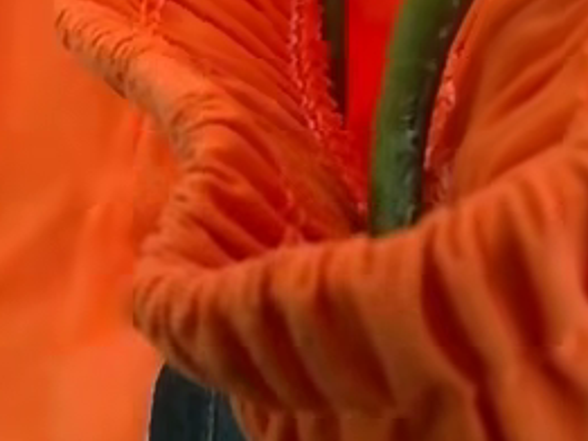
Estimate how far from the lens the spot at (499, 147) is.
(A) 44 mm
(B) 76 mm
(B) 76 mm
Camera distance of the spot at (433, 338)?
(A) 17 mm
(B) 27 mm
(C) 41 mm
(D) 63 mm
(D) 63 mm
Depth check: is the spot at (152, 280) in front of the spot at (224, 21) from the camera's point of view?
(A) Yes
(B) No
(A) Yes
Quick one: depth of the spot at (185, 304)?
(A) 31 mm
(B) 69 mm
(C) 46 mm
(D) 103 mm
(B) 69 mm
